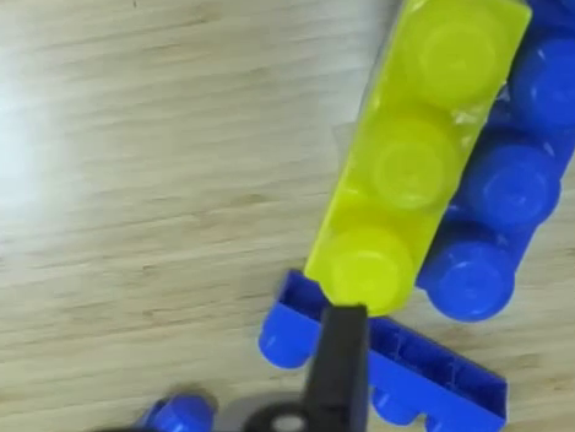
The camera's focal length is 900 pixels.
Measured from the camera, is the spot at pixel column 499, row 184 farther than the spot at pixel column 45, row 281? (yes/no)
Answer:
No.
Please tell me the depth of the spot at pixel column 402, row 142 as seen from the camera. Give it in meters.
Answer:
About 0.234 m.
How far are the spot at pixel column 408, row 154 and the spot at pixel column 345, row 98 from each other, in meters?
Answer:
About 0.185 m.
